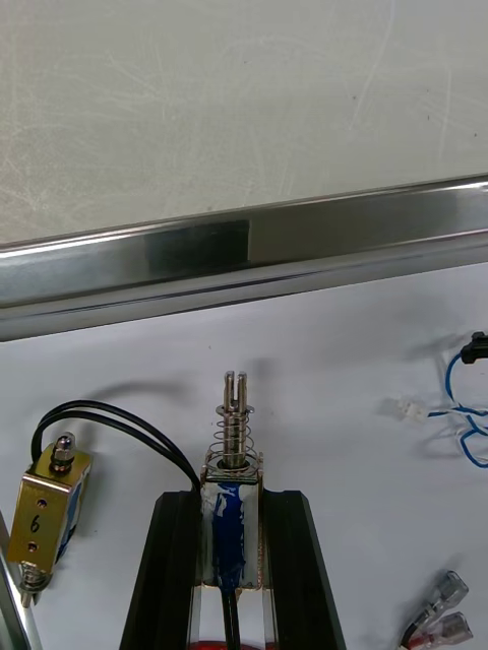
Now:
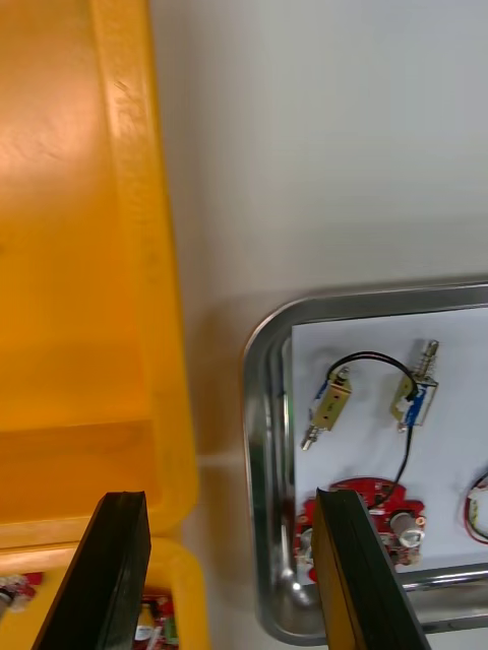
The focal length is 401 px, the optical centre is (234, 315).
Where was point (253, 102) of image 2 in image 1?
out of view
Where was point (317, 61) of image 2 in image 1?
out of view
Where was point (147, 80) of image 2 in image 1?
out of view
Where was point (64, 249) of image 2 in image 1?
out of view
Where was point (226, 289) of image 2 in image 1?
out of view
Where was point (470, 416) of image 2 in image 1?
[366, 507]
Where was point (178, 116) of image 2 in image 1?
out of view
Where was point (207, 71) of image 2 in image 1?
out of view
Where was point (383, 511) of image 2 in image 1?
out of view
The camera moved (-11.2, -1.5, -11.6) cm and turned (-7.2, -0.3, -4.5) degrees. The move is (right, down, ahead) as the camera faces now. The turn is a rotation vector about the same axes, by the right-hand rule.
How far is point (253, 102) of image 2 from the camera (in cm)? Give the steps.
Same point in image 1: out of view, so can't triangulate
Depth ≈ 18.9 cm
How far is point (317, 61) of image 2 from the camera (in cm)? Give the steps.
Same point in image 1: out of view, so can't triangulate
Depth ≈ 18.5 cm
